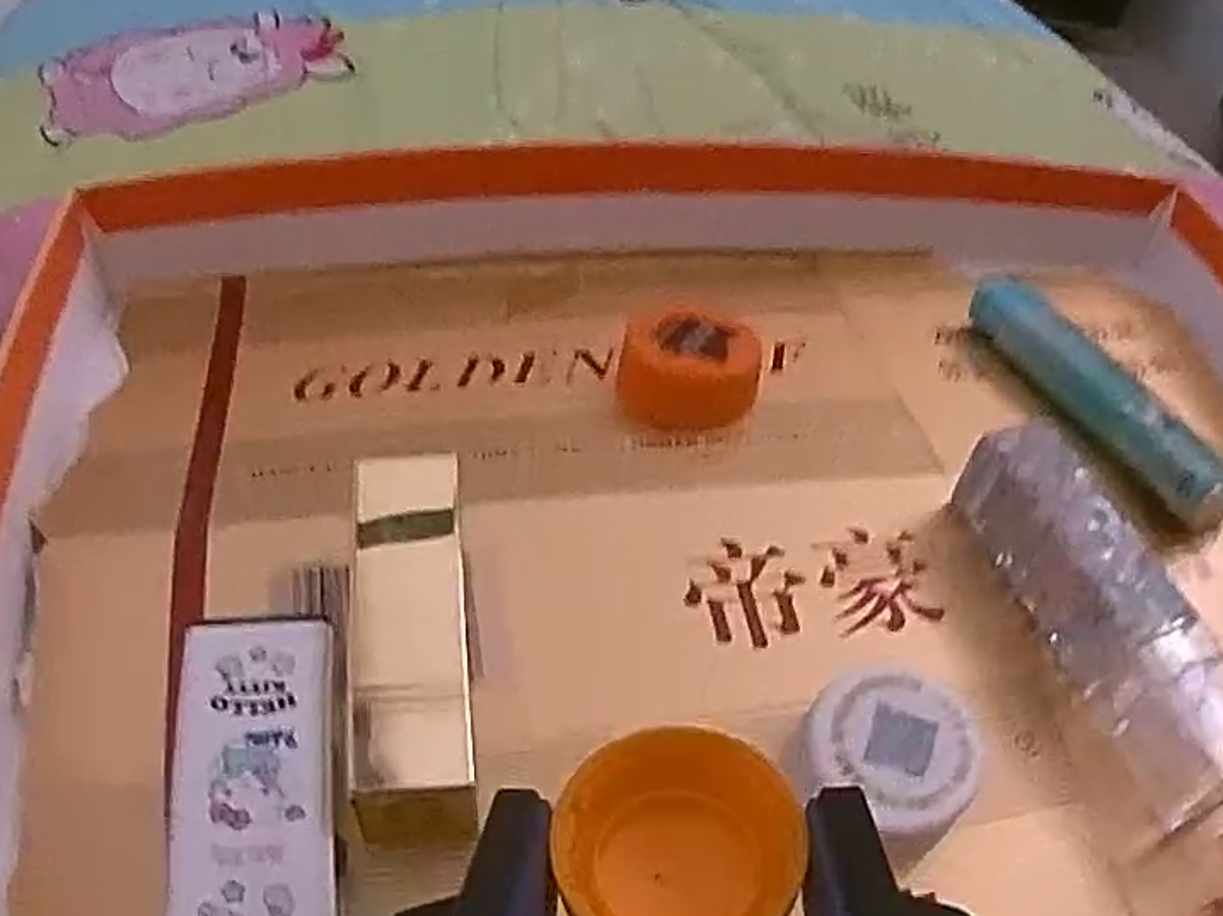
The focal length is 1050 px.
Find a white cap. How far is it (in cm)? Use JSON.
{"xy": [894, 749], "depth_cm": 15.7}
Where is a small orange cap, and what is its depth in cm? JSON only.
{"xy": [689, 365], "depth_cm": 21.0}
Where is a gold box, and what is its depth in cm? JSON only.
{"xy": [411, 621], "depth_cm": 15.3}
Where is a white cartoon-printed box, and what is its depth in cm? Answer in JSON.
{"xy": [255, 809], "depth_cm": 13.7}
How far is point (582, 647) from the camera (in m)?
0.176
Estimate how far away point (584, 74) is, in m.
0.334
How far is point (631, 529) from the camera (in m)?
0.194
